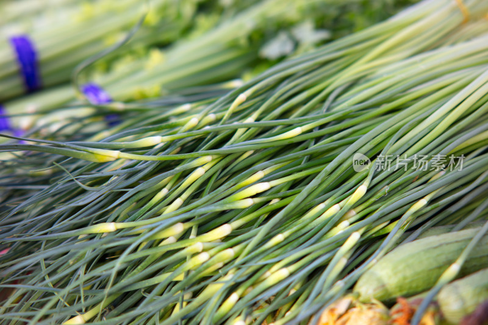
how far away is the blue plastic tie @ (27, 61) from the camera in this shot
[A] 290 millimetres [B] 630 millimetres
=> [B] 630 millimetres
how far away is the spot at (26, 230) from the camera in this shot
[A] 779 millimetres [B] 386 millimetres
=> [B] 386 millimetres
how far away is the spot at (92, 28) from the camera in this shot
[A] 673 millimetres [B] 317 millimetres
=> [A] 673 millimetres
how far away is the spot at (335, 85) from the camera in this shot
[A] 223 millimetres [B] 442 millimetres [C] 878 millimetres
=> [B] 442 millimetres
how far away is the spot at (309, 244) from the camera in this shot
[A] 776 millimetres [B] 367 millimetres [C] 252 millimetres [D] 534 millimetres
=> [B] 367 millimetres
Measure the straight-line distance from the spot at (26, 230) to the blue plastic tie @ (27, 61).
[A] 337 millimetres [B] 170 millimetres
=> [A] 337 millimetres
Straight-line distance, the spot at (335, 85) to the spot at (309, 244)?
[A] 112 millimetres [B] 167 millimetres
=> [B] 167 millimetres
